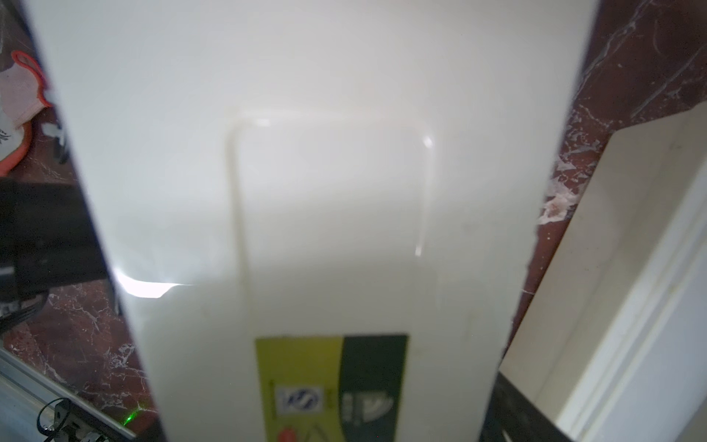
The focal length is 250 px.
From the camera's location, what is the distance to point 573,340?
0.147 m

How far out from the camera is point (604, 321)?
0.132 m

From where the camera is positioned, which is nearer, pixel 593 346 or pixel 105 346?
pixel 593 346

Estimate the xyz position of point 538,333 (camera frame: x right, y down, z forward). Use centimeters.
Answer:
(14.0, 7.9, 18.1)

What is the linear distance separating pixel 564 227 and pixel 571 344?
84 mm

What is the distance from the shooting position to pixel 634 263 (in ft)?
0.413

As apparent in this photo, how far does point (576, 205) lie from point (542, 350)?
0.341ft

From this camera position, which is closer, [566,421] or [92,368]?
[566,421]

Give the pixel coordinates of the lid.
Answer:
(325, 229)

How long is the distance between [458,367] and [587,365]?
133 mm

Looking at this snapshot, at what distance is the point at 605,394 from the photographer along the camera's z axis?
0.433ft

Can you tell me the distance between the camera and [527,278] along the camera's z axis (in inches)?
7.97

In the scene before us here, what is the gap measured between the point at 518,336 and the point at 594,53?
0.204 meters

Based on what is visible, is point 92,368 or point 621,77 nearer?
point 621,77

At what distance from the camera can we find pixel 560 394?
0.143m

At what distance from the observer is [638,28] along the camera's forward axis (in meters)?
0.166

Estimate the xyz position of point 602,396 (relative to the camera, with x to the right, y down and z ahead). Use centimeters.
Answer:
(13.6, 8.9, 13.2)

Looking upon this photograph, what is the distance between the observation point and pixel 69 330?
360 mm
